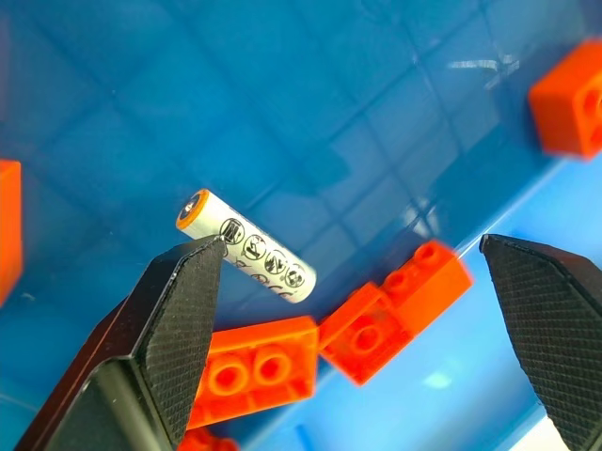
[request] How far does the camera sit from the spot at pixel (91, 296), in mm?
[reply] 103mm
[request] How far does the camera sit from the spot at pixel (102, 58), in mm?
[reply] 84mm
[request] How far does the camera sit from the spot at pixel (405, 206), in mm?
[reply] 140mm
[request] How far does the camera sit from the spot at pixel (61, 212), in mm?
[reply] 92mm
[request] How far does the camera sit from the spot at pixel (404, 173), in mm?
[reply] 135mm
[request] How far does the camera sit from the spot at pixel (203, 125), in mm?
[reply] 100mm
